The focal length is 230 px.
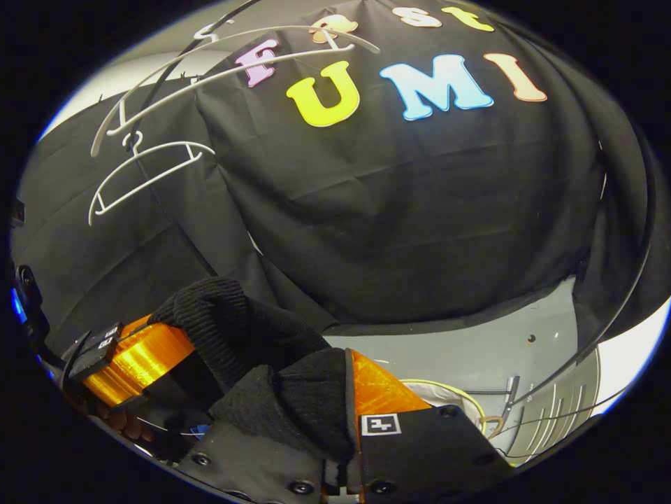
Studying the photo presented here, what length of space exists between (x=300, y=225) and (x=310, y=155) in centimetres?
32.0

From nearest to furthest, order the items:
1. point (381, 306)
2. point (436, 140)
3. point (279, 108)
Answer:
point (436, 140), point (279, 108), point (381, 306)

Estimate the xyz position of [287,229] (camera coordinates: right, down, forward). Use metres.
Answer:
(-0.201, -0.108, 0.916)

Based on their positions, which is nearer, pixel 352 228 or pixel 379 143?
pixel 379 143

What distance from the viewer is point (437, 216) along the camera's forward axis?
723 millimetres

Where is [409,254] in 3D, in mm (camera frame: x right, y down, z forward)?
(287, 10, 836)

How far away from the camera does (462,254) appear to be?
763 millimetres

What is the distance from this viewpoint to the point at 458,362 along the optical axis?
79.6 centimetres

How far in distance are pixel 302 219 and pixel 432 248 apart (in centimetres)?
52.8

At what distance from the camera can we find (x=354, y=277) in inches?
37.80

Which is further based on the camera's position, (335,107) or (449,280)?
(449,280)

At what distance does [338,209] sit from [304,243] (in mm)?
225

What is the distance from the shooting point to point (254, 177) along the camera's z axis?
840 millimetres

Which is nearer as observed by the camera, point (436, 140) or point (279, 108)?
point (436, 140)

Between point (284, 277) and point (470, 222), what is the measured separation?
834 mm

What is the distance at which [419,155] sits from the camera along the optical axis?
642 mm

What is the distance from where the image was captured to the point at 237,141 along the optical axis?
2.569 feet

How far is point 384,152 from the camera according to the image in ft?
2.223

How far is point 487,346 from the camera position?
0.779 m

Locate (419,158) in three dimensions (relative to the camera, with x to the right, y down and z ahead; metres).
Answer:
(0.275, -0.355, 0.647)

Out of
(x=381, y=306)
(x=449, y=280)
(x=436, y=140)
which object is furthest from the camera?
(x=381, y=306)

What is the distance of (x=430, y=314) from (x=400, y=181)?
0.722m

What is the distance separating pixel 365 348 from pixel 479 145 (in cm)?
121.7
